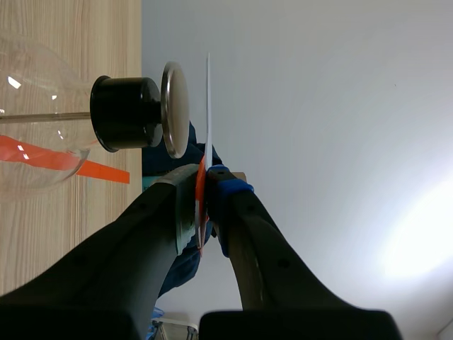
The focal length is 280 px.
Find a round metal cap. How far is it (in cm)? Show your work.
Pixel: (175, 120)
Endpoints: (175, 63), (175, 158)
Size in the image = 158 - 63 = 95 px
True size ≈ 4.7 cm
Distance = focal length * true size / size in the image = 280 * 4.7 / 95 = 13.9 cm
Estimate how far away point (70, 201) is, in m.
0.299
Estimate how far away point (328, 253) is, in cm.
143.7
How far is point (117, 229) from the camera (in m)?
0.075
